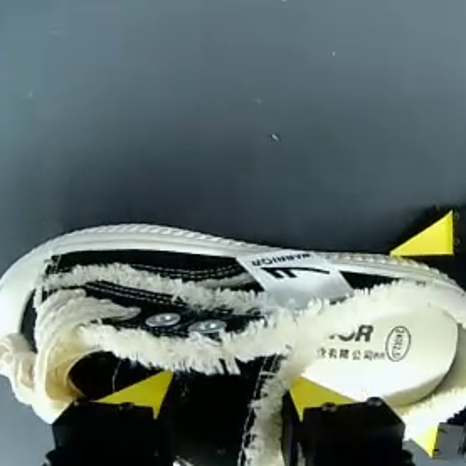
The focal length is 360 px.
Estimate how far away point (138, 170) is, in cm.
19.5
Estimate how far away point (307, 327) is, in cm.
10.3
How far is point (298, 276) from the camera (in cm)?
12.8
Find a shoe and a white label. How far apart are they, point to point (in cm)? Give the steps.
Shoe: at (153, 303), depth ≈ 12.7 cm
White label: at (296, 278), depth ≈ 12.7 cm
Gap across the image ≈ 5.3 cm
Depth gap = 12.7 − 12.7 = 0.0 cm
Total distance = √(gap across the image² + depth gap²) = √(5.3² + 0.0²) = 5.3 cm
